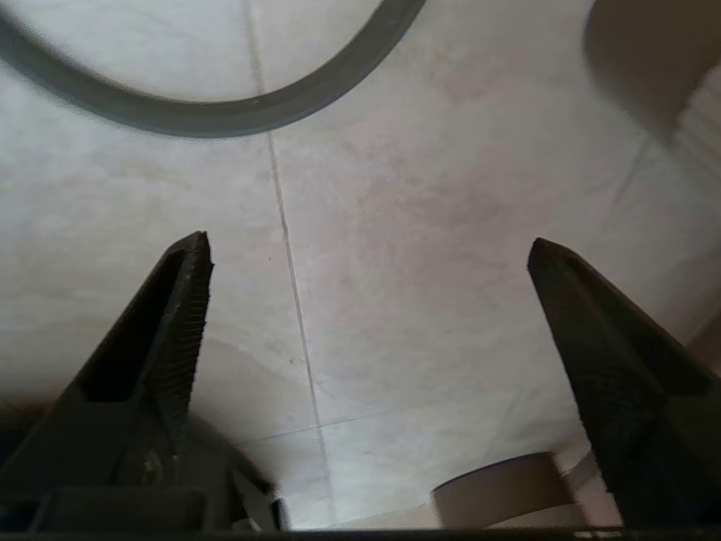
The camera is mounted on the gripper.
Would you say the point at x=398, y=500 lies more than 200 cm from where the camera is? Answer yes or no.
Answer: No
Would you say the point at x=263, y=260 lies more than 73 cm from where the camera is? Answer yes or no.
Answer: No
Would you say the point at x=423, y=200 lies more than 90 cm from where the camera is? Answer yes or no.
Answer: No
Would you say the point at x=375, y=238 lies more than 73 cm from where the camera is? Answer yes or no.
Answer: No
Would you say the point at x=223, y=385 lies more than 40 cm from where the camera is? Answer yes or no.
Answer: Yes
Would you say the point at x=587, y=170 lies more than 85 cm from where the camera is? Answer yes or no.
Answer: No
